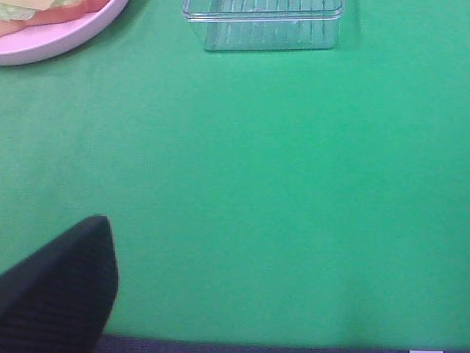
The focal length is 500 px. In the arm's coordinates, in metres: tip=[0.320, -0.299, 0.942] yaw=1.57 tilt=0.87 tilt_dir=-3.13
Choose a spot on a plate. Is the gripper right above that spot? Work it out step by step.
Plate: pixel (39, 42)
Where the gripper would land: (293, 331)
Gap right in the picture ≈ -0.229 m
Gap up in the picture ≈ 0.248 m
Picture right, in the arm's axes = (cos(yaw), sin(yaw)) = (cos(1.57), sin(1.57)) = (0.001, 1.000)
Picture up, in the arm's axes = (-sin(yaw), cos(yaw)) = (-1.000, 0.001)
Move = gap right · picture right + gap up · picture up = -0.229 · (0.001, 1.000) + 0.248 · (-1.000, 0.001) = (-0.248, -0.229) m
Target = tip + move = (0.320, -0.299) + (-0.248, -0.229) = (0.072, -0.528) m
Distance to move = √((-0.248)² + (-0.229)²) = 0.338 m
Lined up (within 0.02 m)? 0.338 ≥ 0.02, so no
